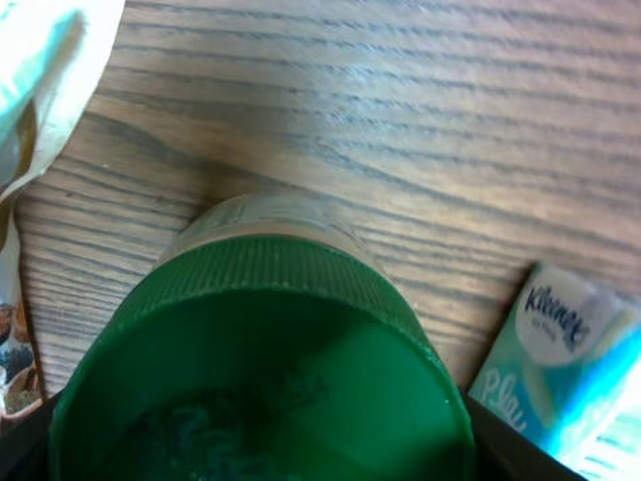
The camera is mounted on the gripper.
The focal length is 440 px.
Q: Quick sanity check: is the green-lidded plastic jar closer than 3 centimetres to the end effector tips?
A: No.
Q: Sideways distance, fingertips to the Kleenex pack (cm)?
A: Right: 7.9 centimetres.
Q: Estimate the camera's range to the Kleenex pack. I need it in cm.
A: 10.7 centimetres.
